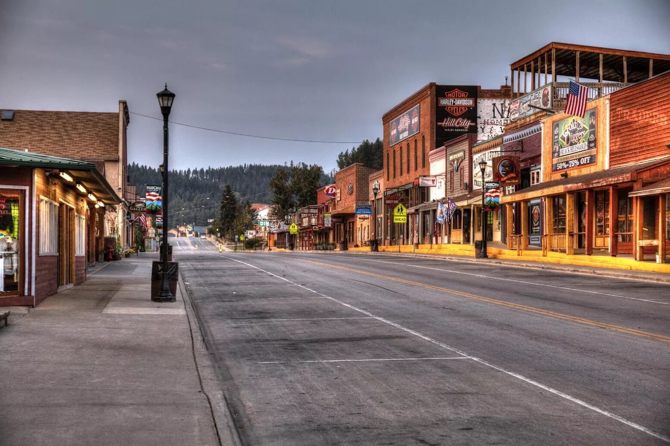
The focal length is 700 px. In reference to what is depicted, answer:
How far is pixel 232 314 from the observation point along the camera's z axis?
1515 centimetres

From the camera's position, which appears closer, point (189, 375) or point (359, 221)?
point (189, 375)

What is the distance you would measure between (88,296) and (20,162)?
511cm

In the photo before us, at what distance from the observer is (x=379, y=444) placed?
19.4 ft

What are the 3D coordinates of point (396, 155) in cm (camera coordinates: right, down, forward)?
(594, -650, 6772)

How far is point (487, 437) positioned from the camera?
20.1 feet

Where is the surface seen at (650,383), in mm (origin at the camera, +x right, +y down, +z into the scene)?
(3698, 1882, 8221)

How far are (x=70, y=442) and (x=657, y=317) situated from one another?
1213 centimetres

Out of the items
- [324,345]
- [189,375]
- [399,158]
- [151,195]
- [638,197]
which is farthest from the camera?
[399,158]

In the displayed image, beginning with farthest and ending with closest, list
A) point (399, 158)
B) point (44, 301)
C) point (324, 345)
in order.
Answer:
point (399, 158)
point (44, 301)
point (324, 345)

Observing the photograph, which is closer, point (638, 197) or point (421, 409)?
point (421, 409)

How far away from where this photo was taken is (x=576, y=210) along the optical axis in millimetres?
35690

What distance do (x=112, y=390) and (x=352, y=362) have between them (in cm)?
336

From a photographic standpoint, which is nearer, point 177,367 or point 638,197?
point 177,367

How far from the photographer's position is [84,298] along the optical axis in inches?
669

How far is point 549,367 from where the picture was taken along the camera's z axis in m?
9.15

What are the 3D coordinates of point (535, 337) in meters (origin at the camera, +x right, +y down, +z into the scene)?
(3.31, 1.90, 11.58)

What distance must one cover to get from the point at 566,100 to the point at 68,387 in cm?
3167

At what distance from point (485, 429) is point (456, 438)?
42 centimetres

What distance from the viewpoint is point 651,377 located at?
8.54 m

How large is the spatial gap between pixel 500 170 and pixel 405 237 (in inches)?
915

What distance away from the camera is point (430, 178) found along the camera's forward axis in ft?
184

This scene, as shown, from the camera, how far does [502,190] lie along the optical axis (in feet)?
143
